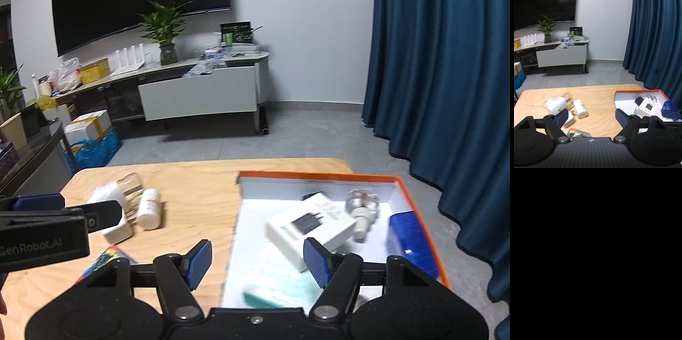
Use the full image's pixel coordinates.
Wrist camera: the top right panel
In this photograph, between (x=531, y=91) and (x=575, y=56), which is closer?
(x=531, y=91)

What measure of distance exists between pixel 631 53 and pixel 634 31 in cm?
38.2

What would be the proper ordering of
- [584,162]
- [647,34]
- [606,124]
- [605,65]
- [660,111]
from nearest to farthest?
[584,162] < [606,124] < [660,111] < [647,34] < [605,65]

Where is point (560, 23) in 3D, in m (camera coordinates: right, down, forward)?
(-0.550, -0.937, 1.177)

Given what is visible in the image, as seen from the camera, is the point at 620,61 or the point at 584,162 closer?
the point at 584,162

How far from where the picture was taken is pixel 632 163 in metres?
0.037

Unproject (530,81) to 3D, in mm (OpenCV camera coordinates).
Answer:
(-910, -49, 1068)

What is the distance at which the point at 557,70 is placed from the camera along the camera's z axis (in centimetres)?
137.2

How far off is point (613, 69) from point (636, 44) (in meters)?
0.566

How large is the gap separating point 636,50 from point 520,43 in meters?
1.830

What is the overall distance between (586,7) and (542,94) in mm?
1441

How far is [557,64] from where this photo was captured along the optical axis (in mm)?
1074

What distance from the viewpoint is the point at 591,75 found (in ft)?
4.301

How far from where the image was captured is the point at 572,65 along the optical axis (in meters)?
1.542

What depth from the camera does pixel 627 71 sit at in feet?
5.243

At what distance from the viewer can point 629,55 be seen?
1.486m

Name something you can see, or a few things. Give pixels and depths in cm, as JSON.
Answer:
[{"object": "white bottle", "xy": [580, 109], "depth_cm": 27.2}]

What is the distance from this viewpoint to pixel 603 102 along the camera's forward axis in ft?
1.144
